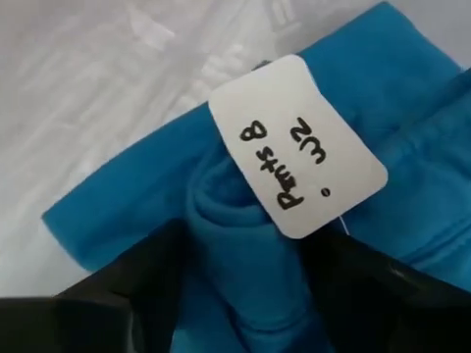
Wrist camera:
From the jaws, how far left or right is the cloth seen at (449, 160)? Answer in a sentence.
The sideways correction needed to align the end effector with the cloth is 0.069 metres to the right.

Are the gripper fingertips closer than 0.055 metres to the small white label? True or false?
true

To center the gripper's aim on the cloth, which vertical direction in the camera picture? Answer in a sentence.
In the camera picture, the vertical way to aim at the cloth is up.

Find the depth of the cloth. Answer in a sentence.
The range from the camera to the cloth is 0.105 metres.

